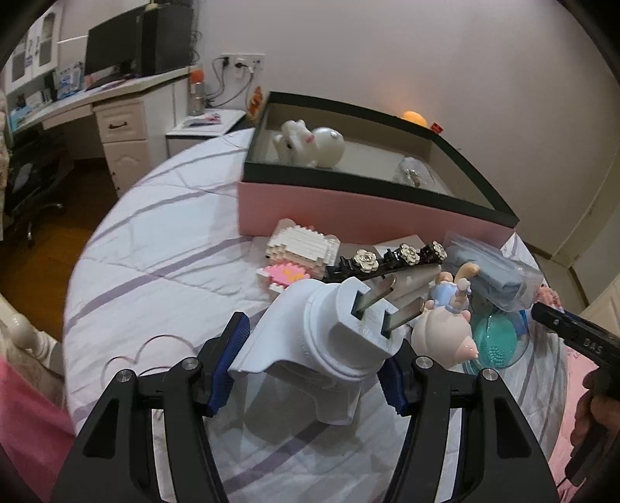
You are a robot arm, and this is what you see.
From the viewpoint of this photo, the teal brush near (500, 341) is 11.8 centimetres away.
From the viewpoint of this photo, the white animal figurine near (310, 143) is 20.5 centimetres away.
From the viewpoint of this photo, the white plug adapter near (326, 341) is 7.3 centimetres away.
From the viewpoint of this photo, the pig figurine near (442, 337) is 11.1 centimetres away.
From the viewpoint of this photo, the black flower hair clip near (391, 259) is 14.0 centimetres away.
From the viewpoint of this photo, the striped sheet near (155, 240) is 14.9 centimetres away.
